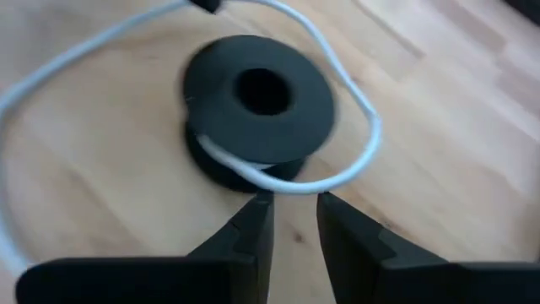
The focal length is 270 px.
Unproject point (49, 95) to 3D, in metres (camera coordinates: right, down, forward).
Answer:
(-0.108, -0.028, 0.132)

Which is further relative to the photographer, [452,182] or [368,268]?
[452,182]

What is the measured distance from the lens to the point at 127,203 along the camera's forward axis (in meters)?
0.121

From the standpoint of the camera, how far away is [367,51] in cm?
19.2

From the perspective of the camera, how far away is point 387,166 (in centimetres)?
15.8

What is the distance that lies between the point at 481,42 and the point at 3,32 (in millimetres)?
326

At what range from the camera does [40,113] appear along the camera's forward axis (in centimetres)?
12.8

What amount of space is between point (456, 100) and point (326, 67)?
0.323 ft

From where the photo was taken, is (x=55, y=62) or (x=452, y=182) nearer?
(x=55, y=62)

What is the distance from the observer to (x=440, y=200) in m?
0.157

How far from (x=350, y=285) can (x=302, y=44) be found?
0.153m

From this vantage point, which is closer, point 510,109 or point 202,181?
point 202,181

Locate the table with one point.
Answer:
(366, 144)

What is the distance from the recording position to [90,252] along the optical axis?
0.364 feet

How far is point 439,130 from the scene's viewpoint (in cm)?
17.7

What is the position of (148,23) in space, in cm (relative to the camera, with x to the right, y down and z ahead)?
(-7.3, -7.8, 16.2)

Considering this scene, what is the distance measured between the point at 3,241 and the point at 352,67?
0.199 meters

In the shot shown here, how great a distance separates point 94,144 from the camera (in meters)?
0.128
